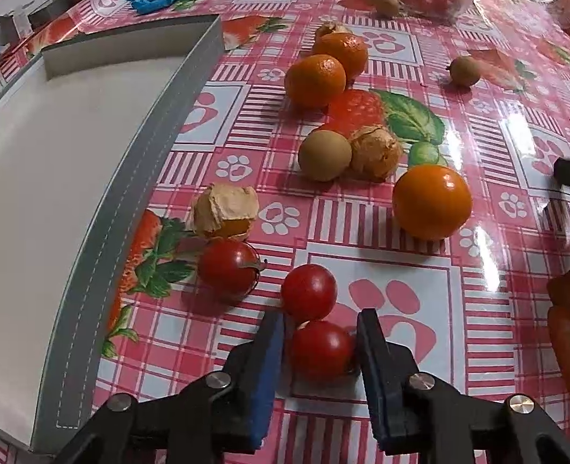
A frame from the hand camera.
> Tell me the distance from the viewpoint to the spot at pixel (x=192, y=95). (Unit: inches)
7.9
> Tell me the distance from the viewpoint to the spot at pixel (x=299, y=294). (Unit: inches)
4.7
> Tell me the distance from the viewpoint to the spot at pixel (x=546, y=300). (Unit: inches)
4.8
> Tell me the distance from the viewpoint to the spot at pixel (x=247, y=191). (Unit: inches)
5.7
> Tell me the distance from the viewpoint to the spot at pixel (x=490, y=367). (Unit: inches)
4.4
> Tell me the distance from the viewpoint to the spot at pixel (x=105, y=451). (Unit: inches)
2.1
